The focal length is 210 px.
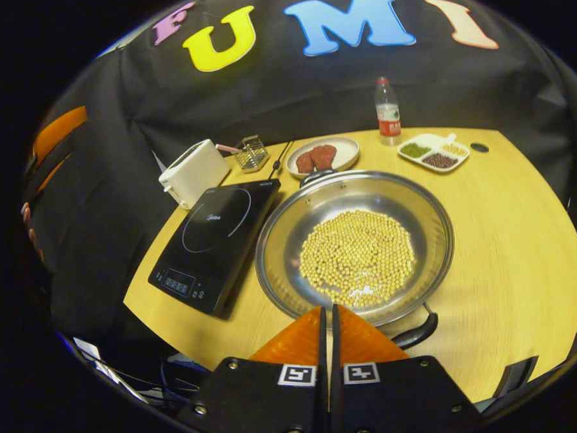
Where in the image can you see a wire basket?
[251,153]

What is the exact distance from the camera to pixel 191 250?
1.263 ft

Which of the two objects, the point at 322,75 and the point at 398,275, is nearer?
the point at 398,275

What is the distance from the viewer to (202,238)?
1.310 feet

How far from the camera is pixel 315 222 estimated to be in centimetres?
35.0

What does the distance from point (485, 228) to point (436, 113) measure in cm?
47.0

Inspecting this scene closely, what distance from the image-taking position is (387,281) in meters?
0.238

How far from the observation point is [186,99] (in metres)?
0.613

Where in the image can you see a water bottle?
(387,111)

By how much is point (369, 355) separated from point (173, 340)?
0.430 meters

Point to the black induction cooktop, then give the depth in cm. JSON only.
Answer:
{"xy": [215, 237], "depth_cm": 38.6}

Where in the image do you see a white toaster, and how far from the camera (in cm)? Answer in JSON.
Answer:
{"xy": [194, 171], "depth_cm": 57.5}

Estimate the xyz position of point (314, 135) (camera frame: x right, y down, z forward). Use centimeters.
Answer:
(8.6, -33.5, 70.1)

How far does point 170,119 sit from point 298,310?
875 mm

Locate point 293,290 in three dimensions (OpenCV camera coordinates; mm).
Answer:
(3, 116, 271)

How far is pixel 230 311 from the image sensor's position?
31.8cm

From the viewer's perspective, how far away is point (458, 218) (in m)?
0.271

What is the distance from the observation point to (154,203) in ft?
2.928

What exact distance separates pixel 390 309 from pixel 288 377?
0.632 feet

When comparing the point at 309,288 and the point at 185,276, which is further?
the point at 185,276

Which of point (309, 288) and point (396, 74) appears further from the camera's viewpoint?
point (396, 74)

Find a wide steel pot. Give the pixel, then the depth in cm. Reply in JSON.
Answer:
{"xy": [363, 195], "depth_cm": 33.1}

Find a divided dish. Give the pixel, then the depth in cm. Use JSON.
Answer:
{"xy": [434, 152], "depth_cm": 39.5}
